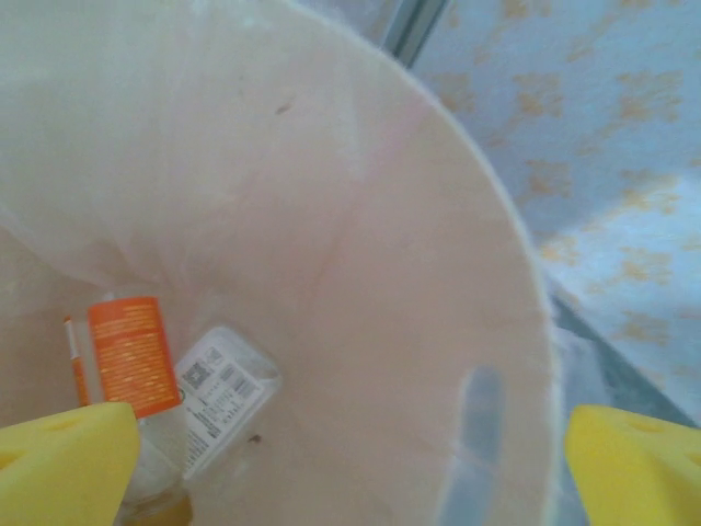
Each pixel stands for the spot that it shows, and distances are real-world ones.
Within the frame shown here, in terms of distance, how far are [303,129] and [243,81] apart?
34 mm

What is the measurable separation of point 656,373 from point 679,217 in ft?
0.74

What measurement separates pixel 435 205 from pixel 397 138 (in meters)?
0.03

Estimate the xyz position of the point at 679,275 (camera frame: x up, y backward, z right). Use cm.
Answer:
(-1.2, -44.9, 35.2)

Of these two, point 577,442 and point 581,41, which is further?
point 581,41

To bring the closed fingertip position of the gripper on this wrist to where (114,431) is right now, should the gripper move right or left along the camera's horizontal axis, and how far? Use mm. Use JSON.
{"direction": "left", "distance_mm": 47}

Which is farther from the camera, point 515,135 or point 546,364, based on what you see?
point 515,135

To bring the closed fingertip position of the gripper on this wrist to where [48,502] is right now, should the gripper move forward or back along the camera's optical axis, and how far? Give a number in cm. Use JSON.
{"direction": "back", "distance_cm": 2.6}

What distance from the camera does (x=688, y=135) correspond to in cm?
37.0

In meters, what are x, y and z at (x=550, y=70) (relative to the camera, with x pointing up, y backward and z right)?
(0.185, -0.409, 0.196)

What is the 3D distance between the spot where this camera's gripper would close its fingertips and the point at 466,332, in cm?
8.4

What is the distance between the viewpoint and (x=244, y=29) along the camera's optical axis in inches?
6.66

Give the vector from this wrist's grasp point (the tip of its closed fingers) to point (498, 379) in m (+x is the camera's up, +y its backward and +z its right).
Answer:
(-0.005, -0.054, 0.052)

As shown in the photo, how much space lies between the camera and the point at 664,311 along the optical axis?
484mm

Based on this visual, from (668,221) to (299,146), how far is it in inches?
15.89

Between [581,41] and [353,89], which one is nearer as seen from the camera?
[353,89]

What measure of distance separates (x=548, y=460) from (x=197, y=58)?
0.20m

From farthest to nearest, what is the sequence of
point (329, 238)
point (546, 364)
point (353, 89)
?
point (329, 238), point (353, 89), point (546, 364)

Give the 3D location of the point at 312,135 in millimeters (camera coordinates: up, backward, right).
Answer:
(61, -203, -15)

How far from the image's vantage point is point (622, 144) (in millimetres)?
407

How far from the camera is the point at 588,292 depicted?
1.746 ft

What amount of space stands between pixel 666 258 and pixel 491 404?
416 millimetres

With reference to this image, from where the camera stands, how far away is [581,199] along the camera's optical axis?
1.534ft

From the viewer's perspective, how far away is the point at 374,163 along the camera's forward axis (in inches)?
7.54

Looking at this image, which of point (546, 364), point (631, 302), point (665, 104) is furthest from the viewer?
point (631, 302)

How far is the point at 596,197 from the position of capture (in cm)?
45.5

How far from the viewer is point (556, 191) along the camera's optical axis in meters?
0.48
